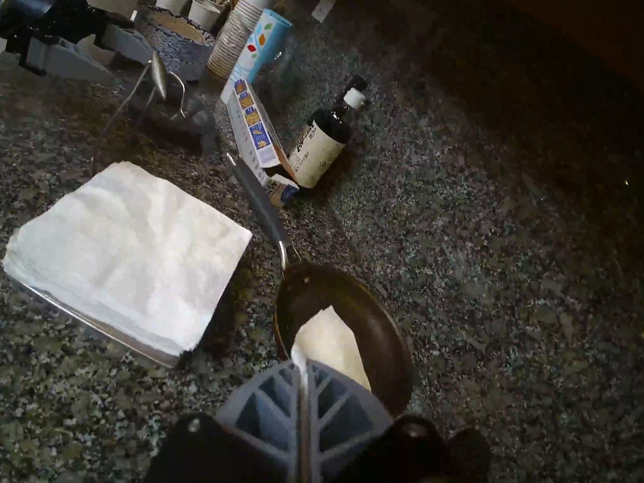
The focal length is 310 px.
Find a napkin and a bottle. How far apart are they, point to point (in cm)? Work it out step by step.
Napkin: at (129, 251), depth ≈ 26.0 cm
Bottle: at (329, 131), depth ≈ 48.4 cm
Offset in the image plane ≈ 29.0 cm
Depth offset = 48.4 − 26.0 = 22.4 cm
Total distance = √(offset in the image plane² + depth offset²) = √(29.0² + 22.4²) = 36.6 cm
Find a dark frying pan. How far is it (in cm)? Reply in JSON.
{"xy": [309, 289], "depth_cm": 41.2}
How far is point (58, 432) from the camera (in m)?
0.188
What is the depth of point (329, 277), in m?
0.426
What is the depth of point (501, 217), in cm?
37.4
